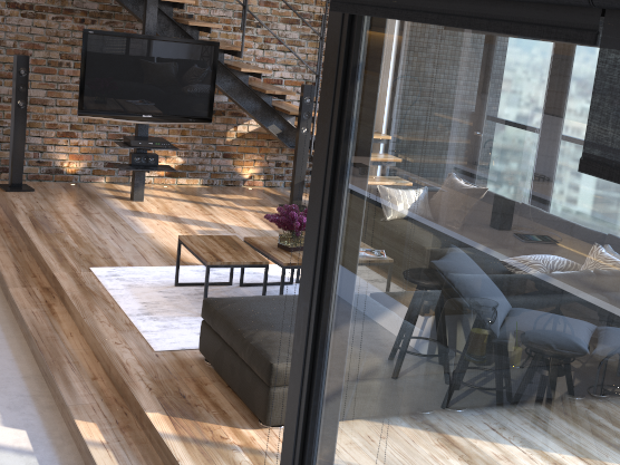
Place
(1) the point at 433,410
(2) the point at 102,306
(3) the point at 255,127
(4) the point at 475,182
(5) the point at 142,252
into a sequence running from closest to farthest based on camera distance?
(4) the point at 475,182 < (1) the point at 433,410 < (2) the point at 102,306 < (5) the point at 142,252 < (3) the point at 255,127

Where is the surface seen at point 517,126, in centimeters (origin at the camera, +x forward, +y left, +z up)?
(230, -49, 25)

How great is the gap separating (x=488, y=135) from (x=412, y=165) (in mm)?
372

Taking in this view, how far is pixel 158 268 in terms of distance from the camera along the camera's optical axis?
7061mm

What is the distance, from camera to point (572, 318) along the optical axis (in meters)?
2.12

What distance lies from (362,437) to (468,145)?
1017 millimetres

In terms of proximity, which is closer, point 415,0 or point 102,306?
point 415,0

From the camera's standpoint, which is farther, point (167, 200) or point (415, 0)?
point (167, 200)

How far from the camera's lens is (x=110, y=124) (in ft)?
31.8

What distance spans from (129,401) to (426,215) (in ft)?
8.88

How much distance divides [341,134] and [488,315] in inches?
36.2

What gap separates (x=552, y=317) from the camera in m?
2.18

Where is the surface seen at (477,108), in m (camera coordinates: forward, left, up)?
(2.45, -0.42, 0.31)

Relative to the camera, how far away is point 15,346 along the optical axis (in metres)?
5.90

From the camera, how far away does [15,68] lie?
29.1ft

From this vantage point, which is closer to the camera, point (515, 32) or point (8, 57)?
point (515, 32)

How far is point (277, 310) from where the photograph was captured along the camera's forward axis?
5.15m

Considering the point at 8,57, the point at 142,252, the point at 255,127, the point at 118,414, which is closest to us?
the point at 118,414

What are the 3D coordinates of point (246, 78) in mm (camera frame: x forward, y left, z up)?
(9578, 603, 1484)

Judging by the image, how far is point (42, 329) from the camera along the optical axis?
19.4 feet

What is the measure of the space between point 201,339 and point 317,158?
7.88 ft

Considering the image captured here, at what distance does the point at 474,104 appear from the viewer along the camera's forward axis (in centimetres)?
246

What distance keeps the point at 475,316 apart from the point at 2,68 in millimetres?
7634
